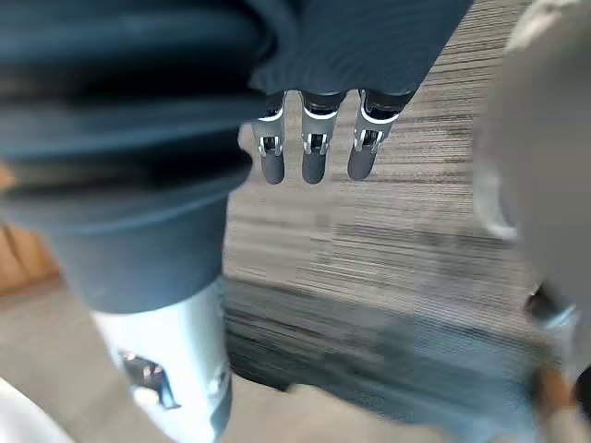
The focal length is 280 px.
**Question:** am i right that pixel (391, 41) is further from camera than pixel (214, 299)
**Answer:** No.

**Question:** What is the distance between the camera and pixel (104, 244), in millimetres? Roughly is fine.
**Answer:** About 60mm.

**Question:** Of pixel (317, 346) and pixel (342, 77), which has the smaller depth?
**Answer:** Pixel (342, 77).

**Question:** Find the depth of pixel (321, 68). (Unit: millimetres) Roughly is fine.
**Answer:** About 72mm.

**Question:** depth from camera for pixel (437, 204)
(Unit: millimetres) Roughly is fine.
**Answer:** About 525mm.

